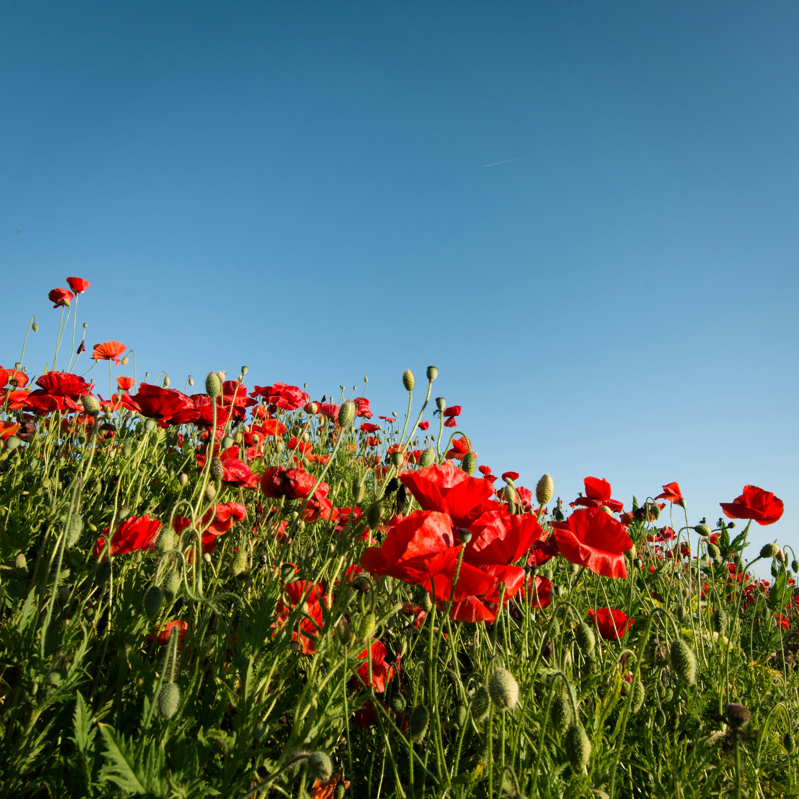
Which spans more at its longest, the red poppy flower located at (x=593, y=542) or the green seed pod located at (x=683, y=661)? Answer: the red poppy flower
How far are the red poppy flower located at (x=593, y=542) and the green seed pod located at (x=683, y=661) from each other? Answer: 9.5 cm
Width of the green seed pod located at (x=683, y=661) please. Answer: 1.7 cm
